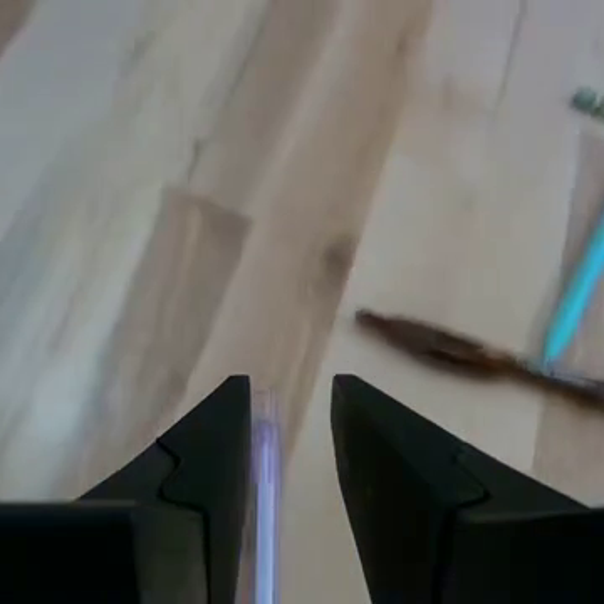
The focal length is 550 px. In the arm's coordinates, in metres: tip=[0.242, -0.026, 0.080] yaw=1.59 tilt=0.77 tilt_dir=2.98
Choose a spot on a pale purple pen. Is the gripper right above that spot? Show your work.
Pale purple pen: at (264, 462)
Going straight down, the gripper lands at: (232, 460)
Error right in the image: about 0.011 m
Error up in the image: about 0.000 m
Image right, in the arm's axes = (cos(yaw), sin(yaw)) = (cos(1.59), sin(1.59)) = (-0.019, 1.000)
Image up, in the arm's axes = (-sin(yaw), cos(yaw)) = (-1.000, -0.019)
Move = error right * image right + error up * image up = 0.011 * (-0.019, 1.000) + 0.000 * (-1.000, -0.019) = (0.000, 0.011) m
Target = tip + move = (0.242, -0.026) + (0.000, 0.011) = (0.242, -0.015) m
Length of the move = sqrt(0.000^2 + 0.011^2) = 0.011 m
Lined up (within 0.02 m)? 0.011 < 0.02, so yes
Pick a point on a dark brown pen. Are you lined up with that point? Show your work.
Dark brown pen: at (527, 369)
Going straight down, the gripper lands at: (232, 460)
Error right in the image: about 0.117 m
Error up in the image: about 0.036 m
Image right, in the arm's axes = (cos(yaw), sin(yaw)) = (cos(1.59), sin(1.59)) = (-0.019, 1.000)
Image up, in the arm's axes = (-sin(yaw), cos(yaw)) = (-1.000, -0.019)
Move = error right * image right + error up * image up = 0.117 * (-0.019, 1.000) + 0.036 * (-1.000, -0.019) = (-0.038, 0.116) m
Target = tip + move = (0.242, -0.026) + (-0.038, 0.116) = (0.204, 0.090) m
Length of the move = sqrt((-0.038)^2 + 0.116^2) = 0.122 m
Lined up (within 0.02 m)? 0.122 >= 0.02, so no
